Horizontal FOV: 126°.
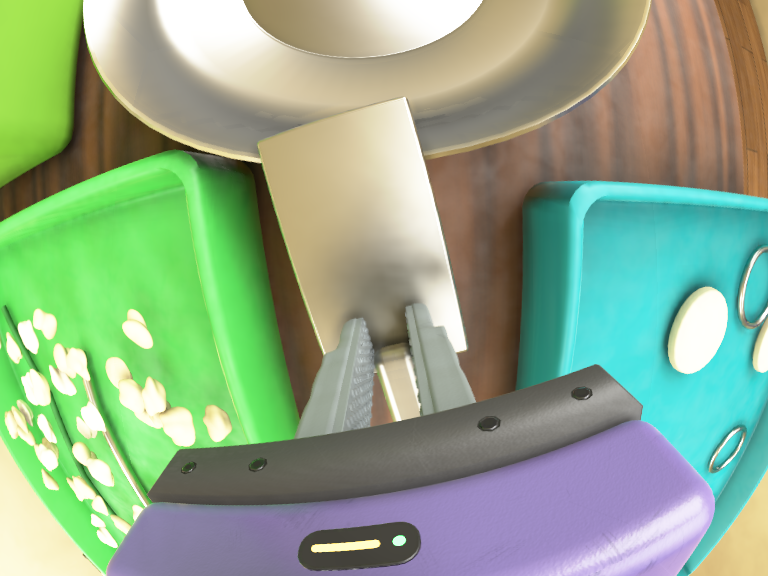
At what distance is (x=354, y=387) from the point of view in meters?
0.120

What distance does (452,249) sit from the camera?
29.2 cm

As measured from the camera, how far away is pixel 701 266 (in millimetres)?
277

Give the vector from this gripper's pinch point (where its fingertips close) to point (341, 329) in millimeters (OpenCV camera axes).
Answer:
(-26, -1, 0)

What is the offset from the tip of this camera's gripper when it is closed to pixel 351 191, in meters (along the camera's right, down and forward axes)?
(-0.019, -0.071, -0.019)

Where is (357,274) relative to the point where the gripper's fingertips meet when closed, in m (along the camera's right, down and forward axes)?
(-0.016, -0.030, -0.008)

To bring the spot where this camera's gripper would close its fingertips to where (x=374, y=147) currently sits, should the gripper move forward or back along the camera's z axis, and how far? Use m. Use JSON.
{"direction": "back", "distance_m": 0.025}

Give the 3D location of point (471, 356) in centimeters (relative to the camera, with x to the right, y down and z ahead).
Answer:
(8.3, 6.5, 31.9)

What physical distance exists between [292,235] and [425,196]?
69 mm

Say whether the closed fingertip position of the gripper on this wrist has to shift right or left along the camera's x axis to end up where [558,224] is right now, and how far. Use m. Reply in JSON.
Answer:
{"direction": "right", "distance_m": 0.114}

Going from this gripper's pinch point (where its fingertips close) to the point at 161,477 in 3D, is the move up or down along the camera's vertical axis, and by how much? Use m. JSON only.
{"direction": "down", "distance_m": 0.024}

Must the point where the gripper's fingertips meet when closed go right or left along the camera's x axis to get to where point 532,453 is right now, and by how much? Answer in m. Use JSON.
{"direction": "right", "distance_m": 0.023}

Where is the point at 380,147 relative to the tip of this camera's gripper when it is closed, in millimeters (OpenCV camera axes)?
(-5, -91, -25)

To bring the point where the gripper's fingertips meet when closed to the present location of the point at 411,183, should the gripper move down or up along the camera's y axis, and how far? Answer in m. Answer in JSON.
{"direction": "up", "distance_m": 0.074}

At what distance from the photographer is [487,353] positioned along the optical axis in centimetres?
31.8

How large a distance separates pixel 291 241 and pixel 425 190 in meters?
0.072

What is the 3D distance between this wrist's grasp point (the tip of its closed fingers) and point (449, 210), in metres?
0.142

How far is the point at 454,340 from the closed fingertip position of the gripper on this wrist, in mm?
36

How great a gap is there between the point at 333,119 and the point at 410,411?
155 mm

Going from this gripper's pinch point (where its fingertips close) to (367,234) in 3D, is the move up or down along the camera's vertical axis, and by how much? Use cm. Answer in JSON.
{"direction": "up", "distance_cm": 5.0}
